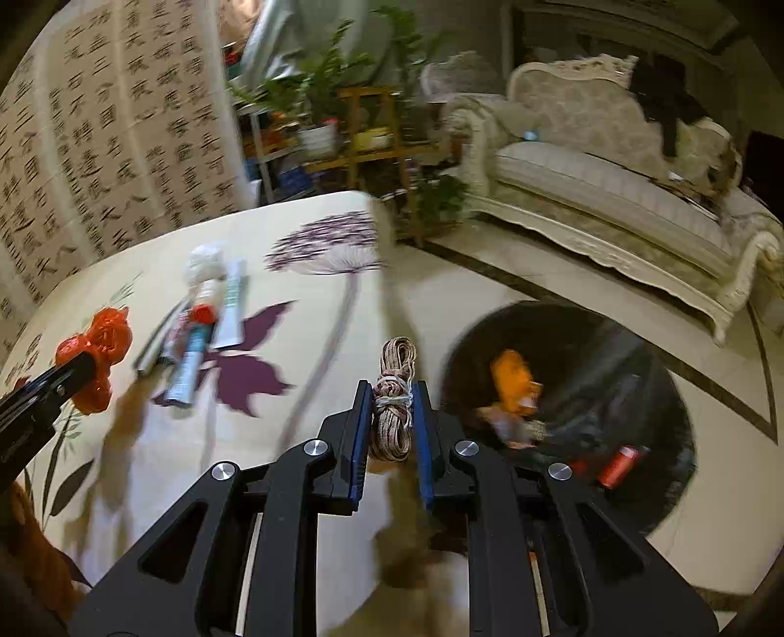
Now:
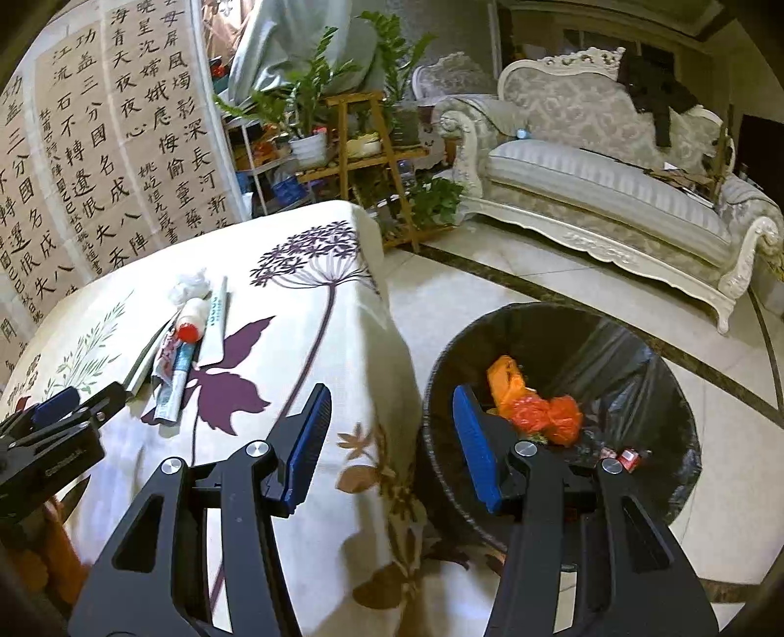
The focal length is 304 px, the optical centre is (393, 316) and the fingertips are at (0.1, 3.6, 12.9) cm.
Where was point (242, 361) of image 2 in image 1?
[261, 344]
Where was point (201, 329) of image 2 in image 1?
[217, 311]
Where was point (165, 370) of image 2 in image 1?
[179, 351]
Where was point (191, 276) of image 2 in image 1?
[207, 257]
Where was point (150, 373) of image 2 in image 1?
[162, 354]
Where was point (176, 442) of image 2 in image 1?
[191, 424]
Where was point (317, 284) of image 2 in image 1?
[336, 272]
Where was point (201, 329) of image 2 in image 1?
[217, 310]
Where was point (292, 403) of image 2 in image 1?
[317, 388]
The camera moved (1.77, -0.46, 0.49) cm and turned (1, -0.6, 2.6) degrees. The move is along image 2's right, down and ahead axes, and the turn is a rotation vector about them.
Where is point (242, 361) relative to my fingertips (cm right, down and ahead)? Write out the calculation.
Match in image 1: (261, 344)
Lens distortion: too large to triangulate
Estimated depth ≈ 19.4 cm
Right of the camera ≈ -10.7 cm
Down from the camera ≈ 3.2 cm
Offset = (right, down, depth) - fingertips = (-10.7, 3.2, 19.4) - (0.1, 3.6, 12.9) = (-10.8, -0.4, 6.5) cm
Is that point where the fingertips would close? no
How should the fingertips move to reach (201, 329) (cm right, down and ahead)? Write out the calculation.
Match in image 1: (217, 311)
Lens distortion: too large to triangulate
Estimated depth ≈ 20.8 cm
Right of the camera ≈ -15.4 cm
Down from the camera ≈ 1.0 cm
Offset = (right, down, depth) - fingertips = (-15.4, 1.0, 20.8) - (0.1, 3.6, 12.9) = (-15.5, -2.6, 7.9) cm
Is that point where the fingertips would close? no
